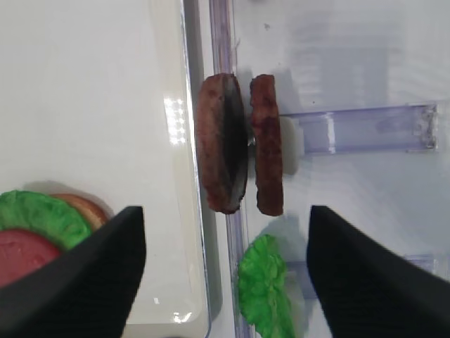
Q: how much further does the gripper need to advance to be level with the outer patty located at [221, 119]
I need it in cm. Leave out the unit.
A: 8.5
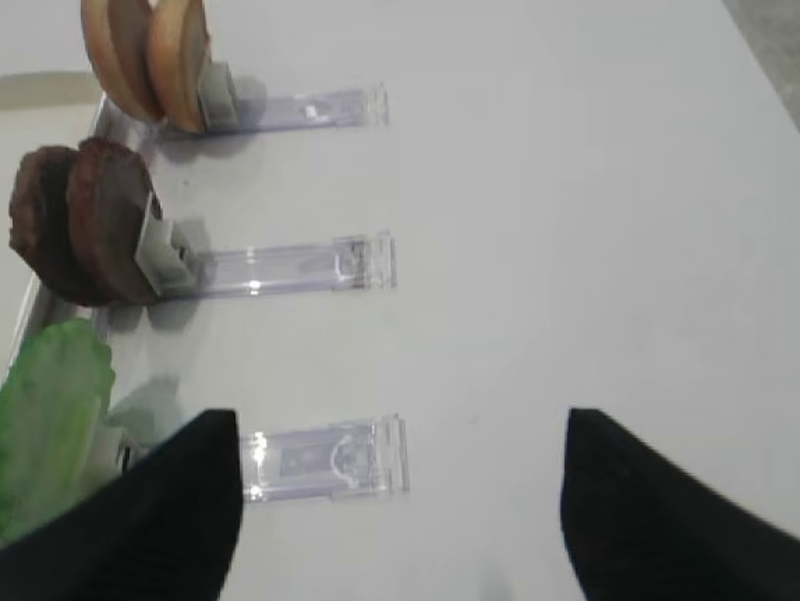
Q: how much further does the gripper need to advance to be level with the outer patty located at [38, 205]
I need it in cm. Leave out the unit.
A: 23.0
